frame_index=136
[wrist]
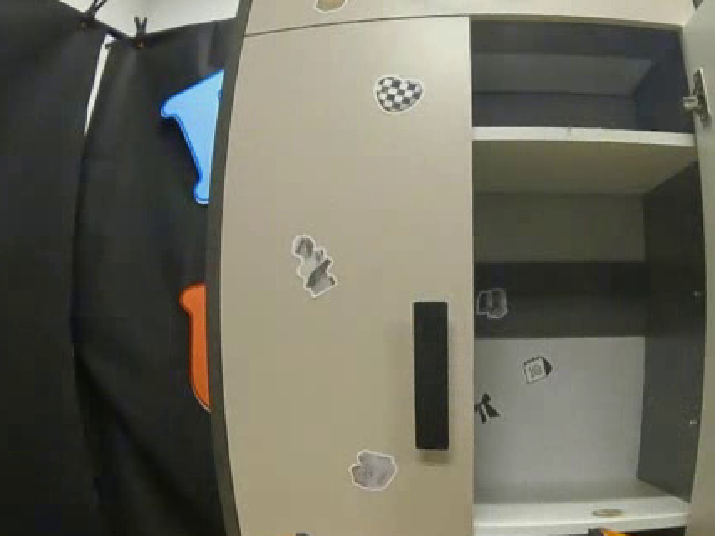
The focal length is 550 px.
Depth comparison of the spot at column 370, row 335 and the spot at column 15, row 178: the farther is the spot at column 15, row 178.
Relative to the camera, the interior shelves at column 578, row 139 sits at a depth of 0.47 meters.
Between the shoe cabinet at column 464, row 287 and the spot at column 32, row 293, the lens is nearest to the shoe cabinet at column 464, row 287.
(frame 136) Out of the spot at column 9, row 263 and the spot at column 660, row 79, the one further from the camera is the spot at column 9, row 263.
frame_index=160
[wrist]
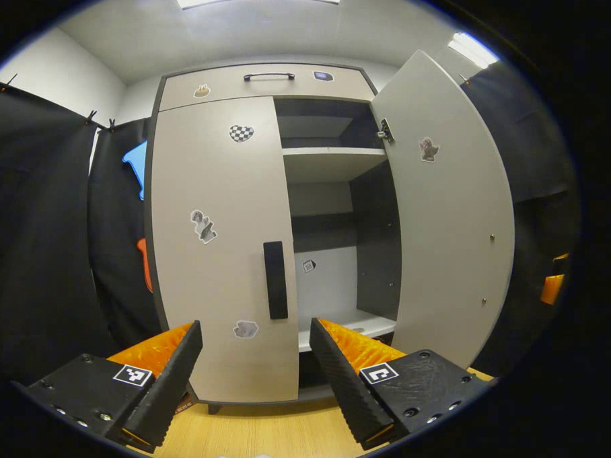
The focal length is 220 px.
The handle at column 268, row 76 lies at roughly 0.37 meters from the camera.
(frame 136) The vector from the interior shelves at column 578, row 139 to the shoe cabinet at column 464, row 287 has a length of 0.20 meters.
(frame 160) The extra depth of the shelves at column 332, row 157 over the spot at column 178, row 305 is 0.11 meters.
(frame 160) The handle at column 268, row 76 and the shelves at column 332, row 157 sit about 0.26 meters from each other.
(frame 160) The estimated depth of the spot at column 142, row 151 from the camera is 0.69 meters.
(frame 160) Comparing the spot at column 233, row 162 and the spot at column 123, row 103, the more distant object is the spot at column 123, row 103.
